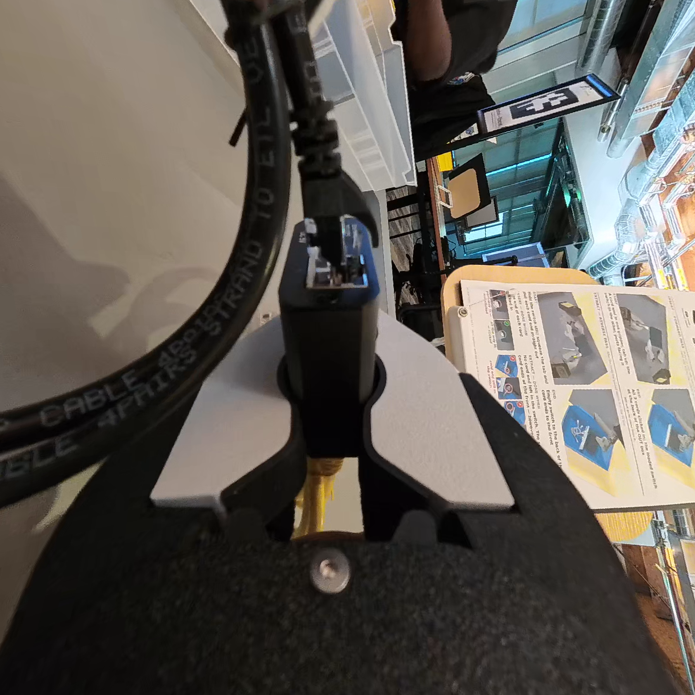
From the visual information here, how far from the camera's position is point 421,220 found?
260.4cm

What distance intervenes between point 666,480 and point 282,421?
55.5 cm

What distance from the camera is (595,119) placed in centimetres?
490.1

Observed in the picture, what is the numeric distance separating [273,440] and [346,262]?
4.2 centimetres

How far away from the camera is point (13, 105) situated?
0.376ft

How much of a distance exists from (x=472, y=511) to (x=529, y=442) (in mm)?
24

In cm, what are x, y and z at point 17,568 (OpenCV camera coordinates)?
(-10.7, 7.1, 10.4)

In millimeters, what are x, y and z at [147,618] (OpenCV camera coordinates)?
(-27, 36, 44)

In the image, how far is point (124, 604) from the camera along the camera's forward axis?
4.5cm

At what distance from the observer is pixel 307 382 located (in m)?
0.077

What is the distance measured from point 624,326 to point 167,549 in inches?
23.04

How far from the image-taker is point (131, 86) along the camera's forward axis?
0.162 meters

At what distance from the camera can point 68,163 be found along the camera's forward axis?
13.1cm

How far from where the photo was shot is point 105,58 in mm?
151

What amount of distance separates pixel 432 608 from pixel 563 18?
736.1 centimetres

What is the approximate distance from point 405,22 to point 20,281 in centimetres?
98.9

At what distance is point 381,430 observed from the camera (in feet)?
0.253

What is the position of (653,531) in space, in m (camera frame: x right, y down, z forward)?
(4.136, 2.482, 4.760)
